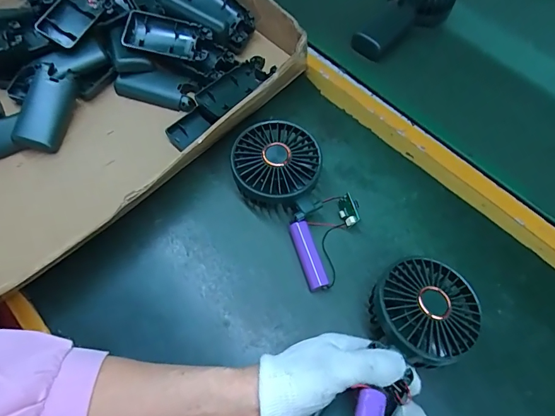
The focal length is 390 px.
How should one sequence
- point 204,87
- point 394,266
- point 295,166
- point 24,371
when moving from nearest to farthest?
point 24,371 → point 394,266 → point 295,166 → point 204,87

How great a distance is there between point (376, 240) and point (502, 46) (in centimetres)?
62.1

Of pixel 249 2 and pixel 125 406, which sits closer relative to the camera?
pixel 125 406

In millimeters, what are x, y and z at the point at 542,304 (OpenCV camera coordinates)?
(249, 90, 369)

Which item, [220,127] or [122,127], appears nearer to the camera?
[220,127]

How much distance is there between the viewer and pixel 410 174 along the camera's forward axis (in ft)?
1.40

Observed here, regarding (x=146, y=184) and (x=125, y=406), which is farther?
(x=146, y=184)

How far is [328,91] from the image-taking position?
468 mm

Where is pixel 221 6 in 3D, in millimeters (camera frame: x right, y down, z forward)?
(-67, -244, 476)

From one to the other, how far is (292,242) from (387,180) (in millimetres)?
125

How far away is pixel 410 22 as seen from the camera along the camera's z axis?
0.53 metres

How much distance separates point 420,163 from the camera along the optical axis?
432 millimetres

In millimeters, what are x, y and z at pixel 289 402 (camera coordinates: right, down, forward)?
(8, 131, 265)

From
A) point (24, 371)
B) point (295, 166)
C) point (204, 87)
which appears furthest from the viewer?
point (204, 87)

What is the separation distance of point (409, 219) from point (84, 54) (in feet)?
1.32

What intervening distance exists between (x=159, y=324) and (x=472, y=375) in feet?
0.91

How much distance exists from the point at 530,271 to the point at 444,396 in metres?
0.15

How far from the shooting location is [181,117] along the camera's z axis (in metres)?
0.43

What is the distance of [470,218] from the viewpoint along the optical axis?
0.41 m

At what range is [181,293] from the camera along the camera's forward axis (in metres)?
0.36

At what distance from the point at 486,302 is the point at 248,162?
0.26m

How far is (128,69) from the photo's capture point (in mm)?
439

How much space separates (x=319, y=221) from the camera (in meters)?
0.40
